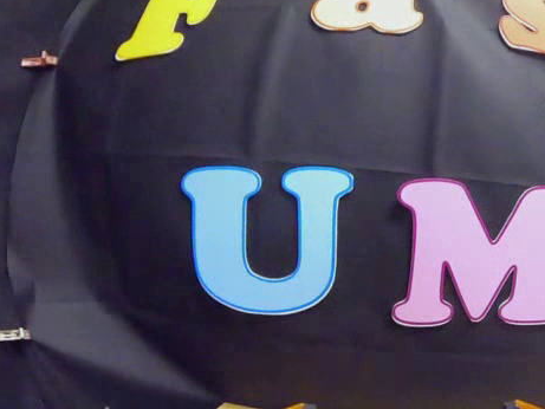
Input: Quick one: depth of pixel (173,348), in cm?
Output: 82.0 centimeters
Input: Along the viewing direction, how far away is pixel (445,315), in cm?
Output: 60.5 centimeters
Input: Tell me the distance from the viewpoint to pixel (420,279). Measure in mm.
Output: 623 millimeters
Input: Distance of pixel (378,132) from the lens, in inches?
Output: 26.6 inches
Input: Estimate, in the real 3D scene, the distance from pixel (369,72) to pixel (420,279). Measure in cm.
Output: 46.6 centimeters
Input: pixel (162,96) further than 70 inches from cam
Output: no
